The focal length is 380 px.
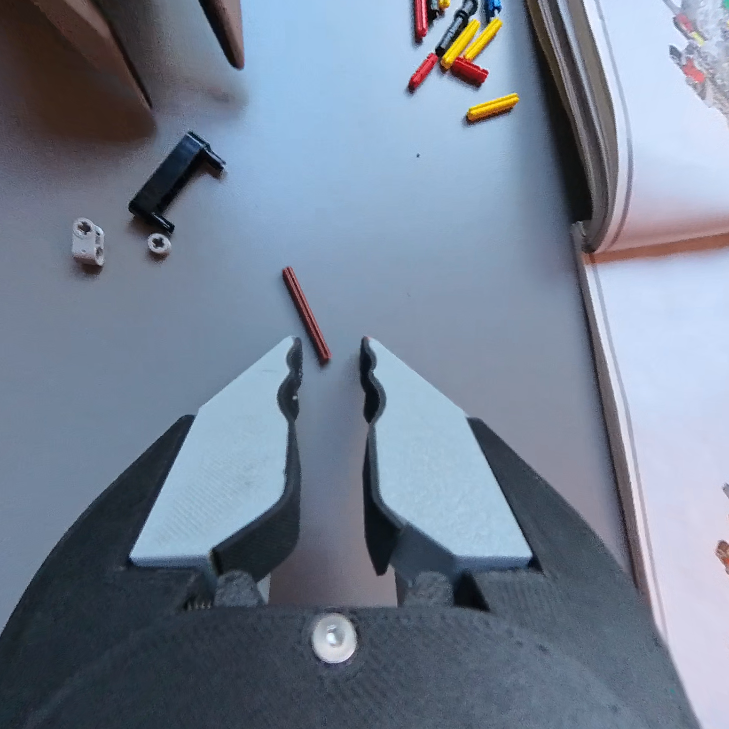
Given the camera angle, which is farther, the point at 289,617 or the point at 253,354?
the point at 253,354

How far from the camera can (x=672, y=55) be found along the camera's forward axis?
17.1 cm

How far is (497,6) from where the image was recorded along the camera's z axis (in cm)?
17.1

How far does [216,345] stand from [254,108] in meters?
0.10

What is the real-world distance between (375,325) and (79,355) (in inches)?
4.56

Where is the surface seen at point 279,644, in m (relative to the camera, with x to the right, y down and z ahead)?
(-0.011, 0.036, 0.047)

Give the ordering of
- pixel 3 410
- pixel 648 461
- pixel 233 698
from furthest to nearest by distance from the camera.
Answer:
pixel 648 461
pixel 3 410
pixel 233 698

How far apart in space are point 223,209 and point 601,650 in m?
0.17

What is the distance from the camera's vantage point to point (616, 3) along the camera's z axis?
0.17m

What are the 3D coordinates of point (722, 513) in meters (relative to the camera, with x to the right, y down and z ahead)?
(0.161, 0.068, 0.185)

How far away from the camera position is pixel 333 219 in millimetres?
158

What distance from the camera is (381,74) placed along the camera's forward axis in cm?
16.5

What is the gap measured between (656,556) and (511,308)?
12.8cm

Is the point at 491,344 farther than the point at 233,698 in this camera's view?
Yes

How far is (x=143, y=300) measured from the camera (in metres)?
0.14

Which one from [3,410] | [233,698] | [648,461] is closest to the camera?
[233,698]

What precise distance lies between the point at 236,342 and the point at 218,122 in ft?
0.29

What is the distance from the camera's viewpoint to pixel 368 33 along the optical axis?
16.5 centimetres

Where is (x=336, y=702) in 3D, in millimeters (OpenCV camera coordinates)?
(-3, 39, 43)

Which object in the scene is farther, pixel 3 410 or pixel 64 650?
pixel 3 410

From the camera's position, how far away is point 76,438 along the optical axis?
5.24 inches

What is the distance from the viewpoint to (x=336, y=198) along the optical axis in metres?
0.16
